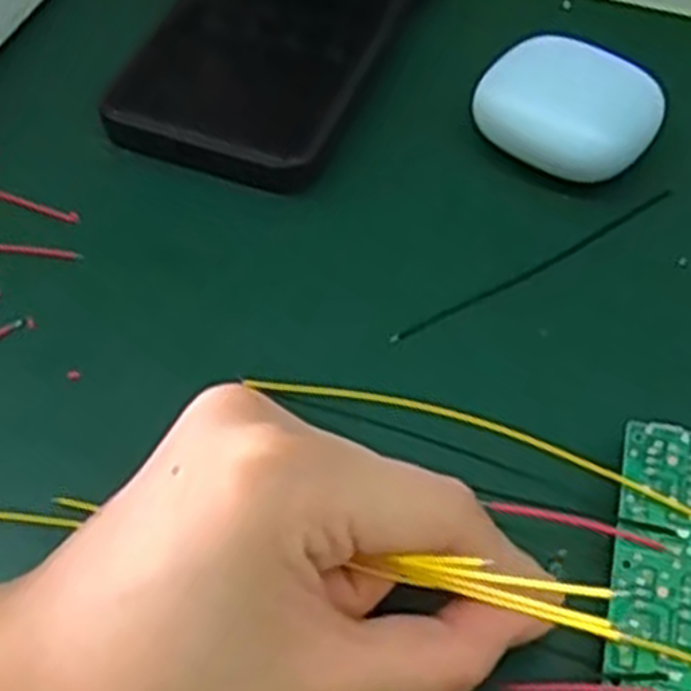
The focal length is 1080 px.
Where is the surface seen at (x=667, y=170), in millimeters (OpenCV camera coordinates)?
(102, -56, 346)

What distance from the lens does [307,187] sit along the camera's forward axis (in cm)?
34.6

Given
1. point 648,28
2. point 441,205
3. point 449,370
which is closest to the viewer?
point 449,370

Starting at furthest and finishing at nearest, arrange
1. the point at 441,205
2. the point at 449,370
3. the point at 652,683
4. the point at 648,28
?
the point at 648,28 → the point at 441,205 → the point at 449,370 → the point at 652,683

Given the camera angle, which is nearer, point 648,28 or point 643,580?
point 643,580

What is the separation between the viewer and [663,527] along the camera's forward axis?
26.2cm

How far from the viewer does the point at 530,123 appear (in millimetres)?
339

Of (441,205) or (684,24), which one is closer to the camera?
(441,205)

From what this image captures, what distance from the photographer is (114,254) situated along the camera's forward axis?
333 millimetres

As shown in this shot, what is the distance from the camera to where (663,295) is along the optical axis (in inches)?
12.53

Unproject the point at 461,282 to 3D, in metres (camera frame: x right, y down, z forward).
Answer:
(0.034, -0.019, 0.322)

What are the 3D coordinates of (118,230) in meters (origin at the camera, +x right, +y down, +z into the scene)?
(-0.072, -0.037, 0.339)

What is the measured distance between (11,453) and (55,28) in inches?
7.07

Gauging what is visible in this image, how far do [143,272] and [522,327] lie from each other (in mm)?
116

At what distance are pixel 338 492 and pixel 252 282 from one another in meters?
0.133

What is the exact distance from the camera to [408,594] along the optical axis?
237 millimetres

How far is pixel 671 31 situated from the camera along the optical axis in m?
0.390

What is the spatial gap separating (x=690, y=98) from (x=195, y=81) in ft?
0.548

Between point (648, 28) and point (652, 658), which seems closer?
point (652, 658)

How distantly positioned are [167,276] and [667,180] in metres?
0.160

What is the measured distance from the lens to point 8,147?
360mm

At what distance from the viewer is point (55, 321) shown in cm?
31.7

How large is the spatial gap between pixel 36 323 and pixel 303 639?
0.492 feet
